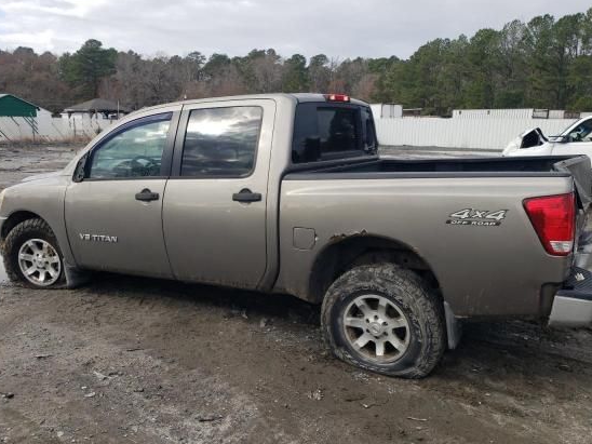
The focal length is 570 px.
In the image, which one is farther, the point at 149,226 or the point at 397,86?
the point at 397,86

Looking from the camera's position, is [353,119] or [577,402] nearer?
[577,402]

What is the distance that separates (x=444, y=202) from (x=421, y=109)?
64.6 m

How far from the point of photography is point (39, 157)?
1198 inches

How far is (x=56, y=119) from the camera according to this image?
176 feet

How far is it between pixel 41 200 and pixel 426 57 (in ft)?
221

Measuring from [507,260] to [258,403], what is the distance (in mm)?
1758

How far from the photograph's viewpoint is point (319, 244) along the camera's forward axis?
13.1ft

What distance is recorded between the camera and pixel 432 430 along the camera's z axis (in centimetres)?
326

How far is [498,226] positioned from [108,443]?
8.35ft

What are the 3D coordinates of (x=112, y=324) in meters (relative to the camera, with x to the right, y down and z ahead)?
(-1.58, 0.89, 4.91)

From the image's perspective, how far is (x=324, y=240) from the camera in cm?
398

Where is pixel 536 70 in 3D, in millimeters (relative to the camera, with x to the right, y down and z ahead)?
(22063, -13873, 52499)

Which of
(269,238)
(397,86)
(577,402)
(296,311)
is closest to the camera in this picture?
(577,402)

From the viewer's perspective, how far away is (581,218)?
378 centimetres

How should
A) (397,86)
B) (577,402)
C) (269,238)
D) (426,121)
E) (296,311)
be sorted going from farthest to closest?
(397,86) > (426,121) > (296,311) > (269,238) > (577,402)

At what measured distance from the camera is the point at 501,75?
2277 inches

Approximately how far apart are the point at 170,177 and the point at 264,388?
1.95 m

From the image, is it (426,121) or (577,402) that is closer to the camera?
(577,402)

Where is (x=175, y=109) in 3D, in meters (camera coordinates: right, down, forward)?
(-1.02, -0.95, 4.85)

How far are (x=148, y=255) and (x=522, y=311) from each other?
3.01 metres

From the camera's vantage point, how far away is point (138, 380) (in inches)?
152

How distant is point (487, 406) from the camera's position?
11.5 ft
